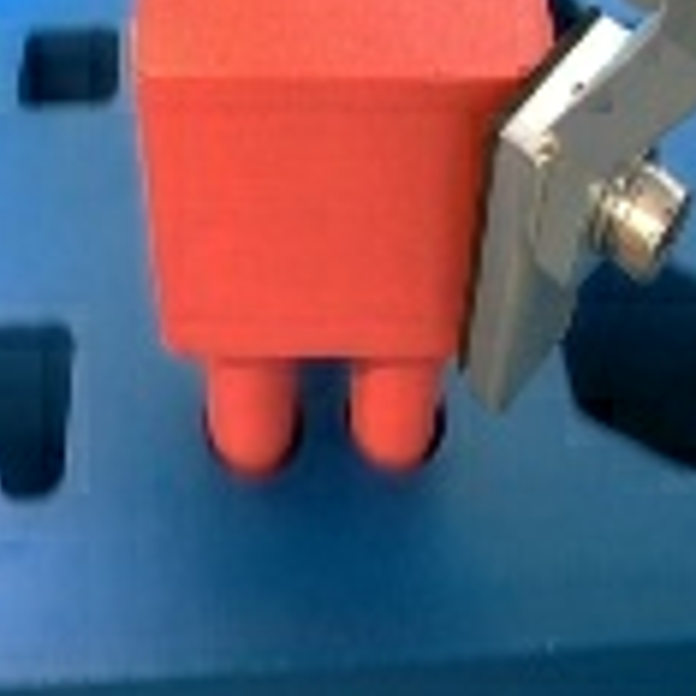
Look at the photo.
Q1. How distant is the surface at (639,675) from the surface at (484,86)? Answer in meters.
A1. 0.090 m

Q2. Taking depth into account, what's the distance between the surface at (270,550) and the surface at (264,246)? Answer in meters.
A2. 0.050 m

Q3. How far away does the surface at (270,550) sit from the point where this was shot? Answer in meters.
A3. 0.159 m

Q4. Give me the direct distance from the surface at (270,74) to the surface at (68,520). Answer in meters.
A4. 0.078 m

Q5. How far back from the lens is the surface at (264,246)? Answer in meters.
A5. 0.124 m

